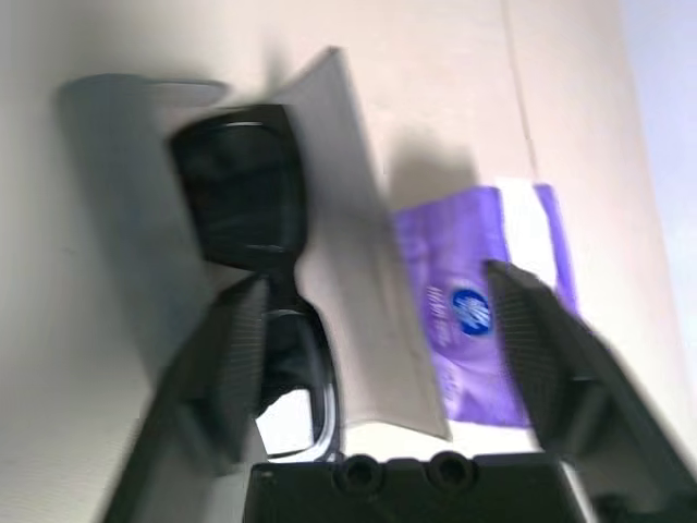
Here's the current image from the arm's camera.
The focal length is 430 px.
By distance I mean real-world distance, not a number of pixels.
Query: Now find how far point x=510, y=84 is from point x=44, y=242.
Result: 35.9 centimetres
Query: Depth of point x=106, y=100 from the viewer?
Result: 14.0 centimetres
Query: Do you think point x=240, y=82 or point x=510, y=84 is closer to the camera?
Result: Point x=240, y=82
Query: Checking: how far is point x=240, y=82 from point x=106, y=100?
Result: 5.9 centimetres
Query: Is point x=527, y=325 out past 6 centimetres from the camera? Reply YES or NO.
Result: YES
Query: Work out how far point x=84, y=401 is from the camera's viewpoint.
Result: 13.3 centimetres
